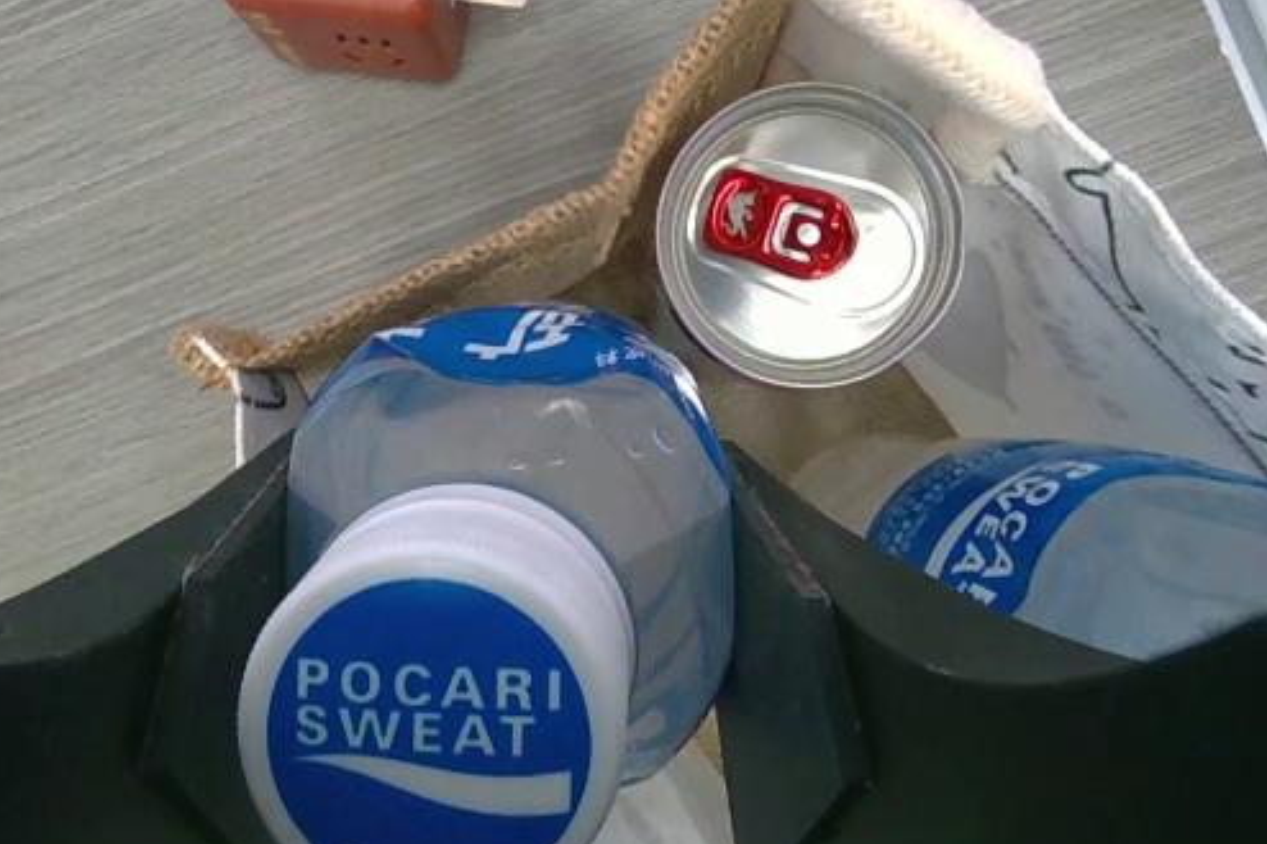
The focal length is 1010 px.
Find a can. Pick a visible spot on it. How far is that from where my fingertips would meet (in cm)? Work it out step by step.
Where the fingertips would meet: at (518, 466), depth ≈ 14.9 cm
Can: at (809, 206), depth ≈ 16.6 cm
Forward = object depth − fingertip depth = 16.6 − 14.9 = 1.7 cm
Right of the fingertips ≈ 4.8 cm
Down from the fingertips ≈ -4.1 cm
Distance = √(forward² + right² + down²) = √(1.7² + 4.8² + (-4.1)²) = 6.5 cm
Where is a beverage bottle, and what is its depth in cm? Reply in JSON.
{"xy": [496, 642], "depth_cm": 8.3}
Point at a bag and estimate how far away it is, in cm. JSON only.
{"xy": [1088, 332], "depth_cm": 18.6}
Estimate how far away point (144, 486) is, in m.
0.309
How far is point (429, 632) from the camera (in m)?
0.083
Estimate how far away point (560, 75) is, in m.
0.310
